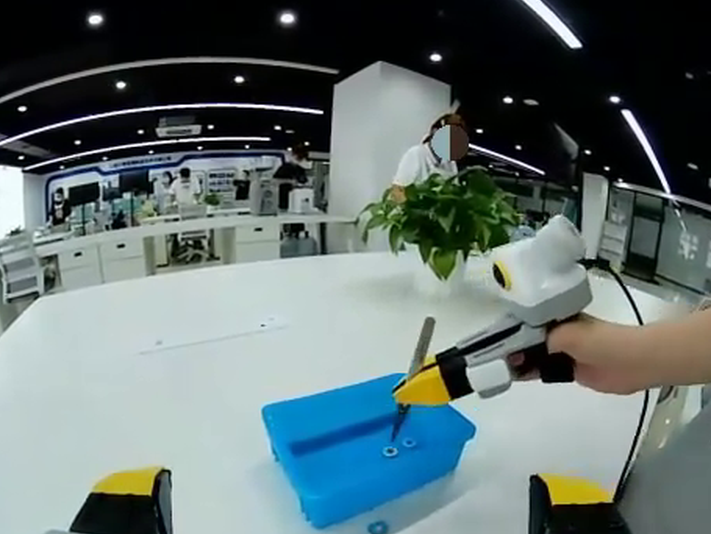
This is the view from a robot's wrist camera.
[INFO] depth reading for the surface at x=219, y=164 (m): 5.02
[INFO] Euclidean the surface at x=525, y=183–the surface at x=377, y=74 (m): 3.25
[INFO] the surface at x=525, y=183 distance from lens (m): 4.75
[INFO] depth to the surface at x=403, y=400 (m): 0.25
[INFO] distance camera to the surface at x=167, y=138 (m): 4.54
